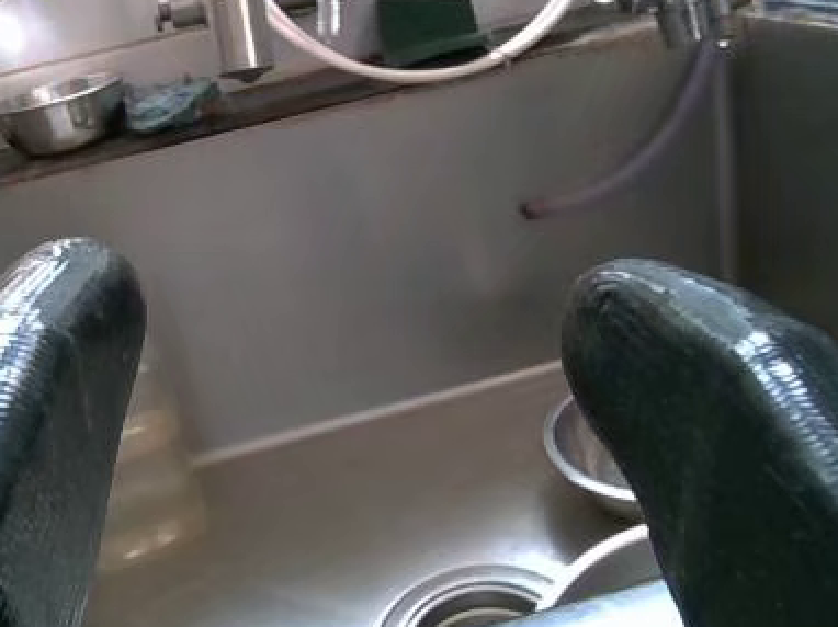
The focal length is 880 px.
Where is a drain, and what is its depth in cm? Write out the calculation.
Location: (457, 601)
Edges: (381, 623), (544, 577)
Size in pixels = sqrt((544 - 381)^2 + (623 - 577)^2) = 169 px
Real size ≈ 8.7 cm
Distance from the camera = focal length * real size / size in pixels = 880 * 8.7 / 169 = 45.3 cm
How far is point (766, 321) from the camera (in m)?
0.073
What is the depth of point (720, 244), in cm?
58.9
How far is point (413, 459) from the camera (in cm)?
55.9
